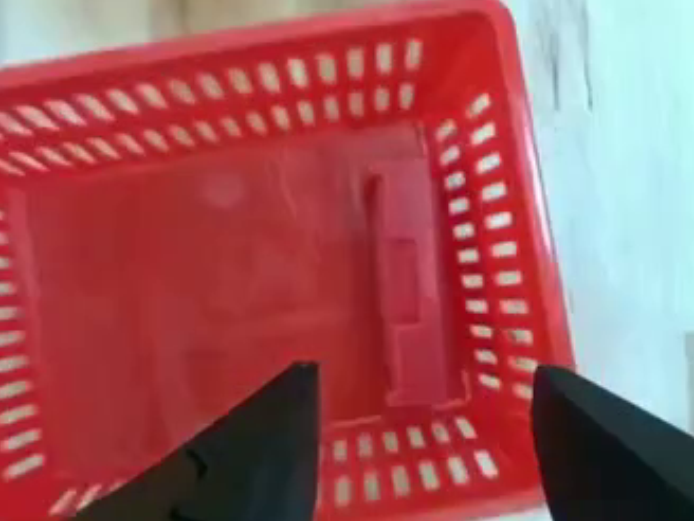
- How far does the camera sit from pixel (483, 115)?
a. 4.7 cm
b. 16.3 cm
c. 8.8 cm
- b.
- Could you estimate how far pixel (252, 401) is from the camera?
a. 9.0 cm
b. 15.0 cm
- a.
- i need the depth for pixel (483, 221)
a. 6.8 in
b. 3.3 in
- a.
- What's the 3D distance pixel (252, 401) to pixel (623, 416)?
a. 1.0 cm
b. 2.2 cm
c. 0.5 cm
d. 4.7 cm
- d.
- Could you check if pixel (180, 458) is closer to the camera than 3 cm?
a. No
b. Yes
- a.
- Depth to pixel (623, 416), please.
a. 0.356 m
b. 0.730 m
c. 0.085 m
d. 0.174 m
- c.
